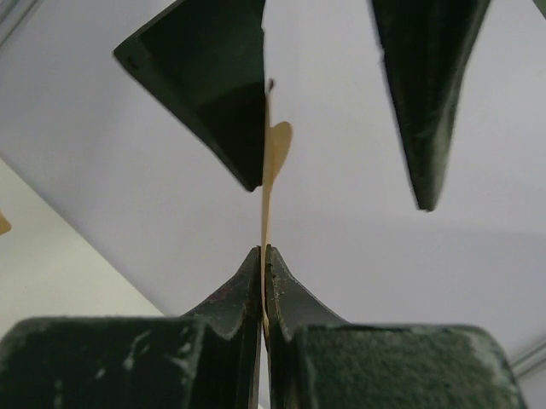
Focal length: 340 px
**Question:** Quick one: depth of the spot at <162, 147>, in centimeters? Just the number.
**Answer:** 67.1

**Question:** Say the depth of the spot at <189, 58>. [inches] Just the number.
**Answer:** 5.1

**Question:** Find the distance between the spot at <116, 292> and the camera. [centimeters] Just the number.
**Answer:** 66.8

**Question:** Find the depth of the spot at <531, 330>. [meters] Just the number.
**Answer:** 0.715

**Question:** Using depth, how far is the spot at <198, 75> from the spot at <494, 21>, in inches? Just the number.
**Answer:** 26.0

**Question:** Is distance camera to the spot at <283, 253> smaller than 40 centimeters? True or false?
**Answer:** false

